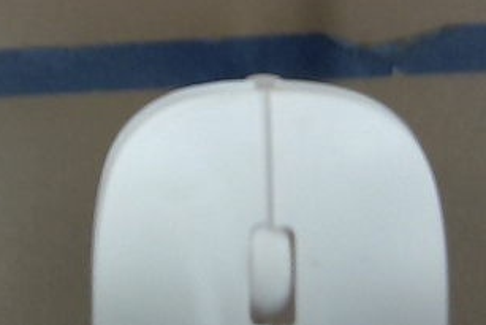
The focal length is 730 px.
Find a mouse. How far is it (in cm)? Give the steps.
Location: (269, 262)
Opposite edges: (92, 288), (447, 288)
Apparent size = 447 - 92 = 355 px
Physical size: about 5.5 cm
Depth = focal length * physical size / apparent size = 730 * 5.5 / 355 = 11.3 cm
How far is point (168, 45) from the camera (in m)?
0.149
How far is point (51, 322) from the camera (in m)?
0.168
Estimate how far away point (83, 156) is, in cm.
15.6
